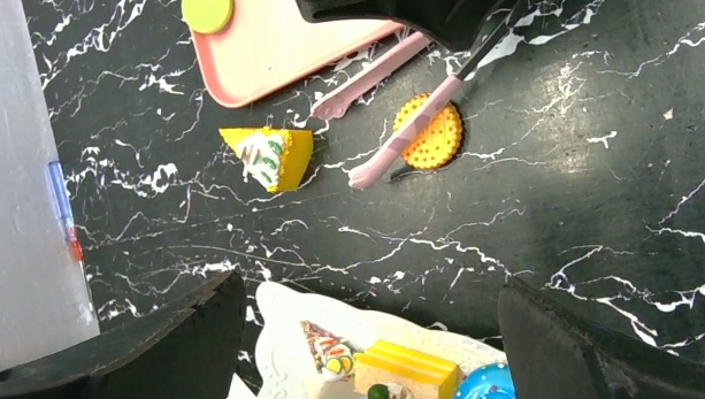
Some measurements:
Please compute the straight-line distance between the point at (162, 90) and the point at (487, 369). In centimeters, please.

approximately 38.1 cm

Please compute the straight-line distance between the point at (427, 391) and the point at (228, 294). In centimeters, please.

approximately 22.2 cm

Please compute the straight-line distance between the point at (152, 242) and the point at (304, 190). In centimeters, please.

approximately 20.9 cm

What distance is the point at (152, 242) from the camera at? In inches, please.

approximately 20.4 in

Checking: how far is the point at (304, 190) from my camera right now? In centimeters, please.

approximately 40.2 cm

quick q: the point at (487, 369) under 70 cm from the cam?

yes

